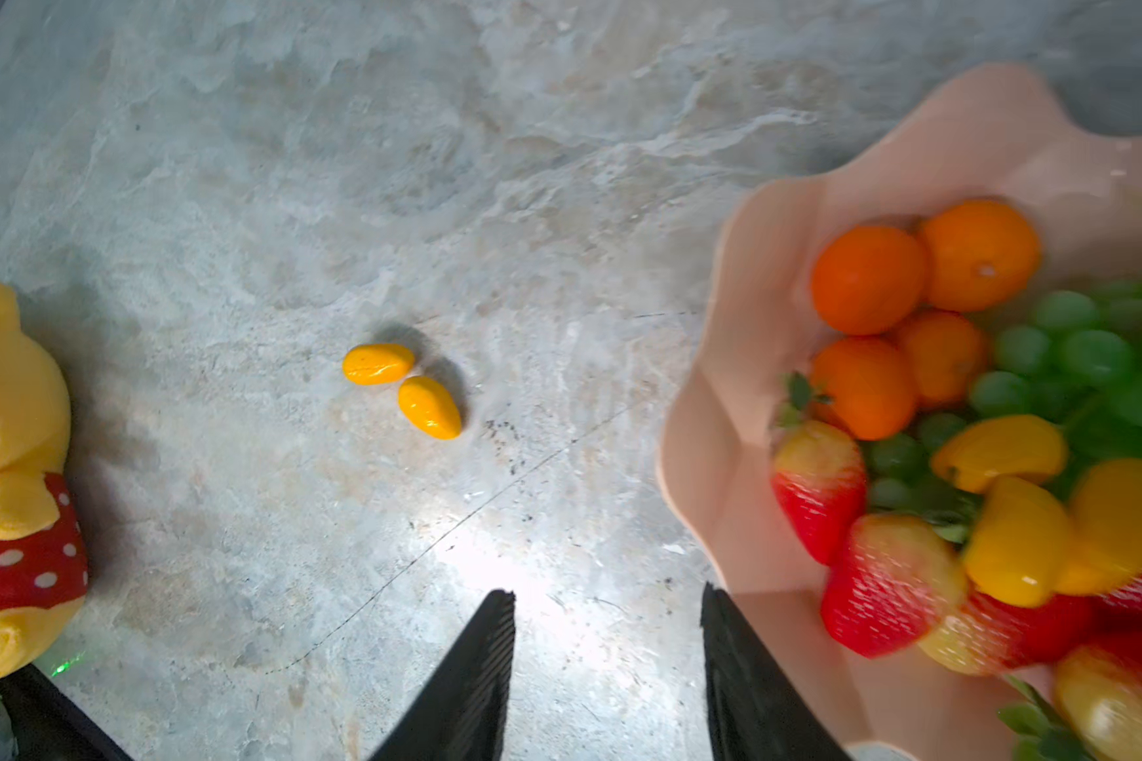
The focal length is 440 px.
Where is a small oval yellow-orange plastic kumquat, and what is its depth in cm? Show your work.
Position in the image: (426, 404)
Edges: (404, 381), (458, 435)
Size in pixels = √((458 − 404)² + (435 − 381)²) = 76 px
Actual size ≈ 3.9 cm
Depth = focal length × actual size / size in pixels = 440 × 3.9 / 76 = 22.6 cm
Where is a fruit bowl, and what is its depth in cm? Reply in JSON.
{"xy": [1117, 199], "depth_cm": 17.0}
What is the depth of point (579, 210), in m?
0.247
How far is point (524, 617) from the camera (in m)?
0.241
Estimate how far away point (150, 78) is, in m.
0.294
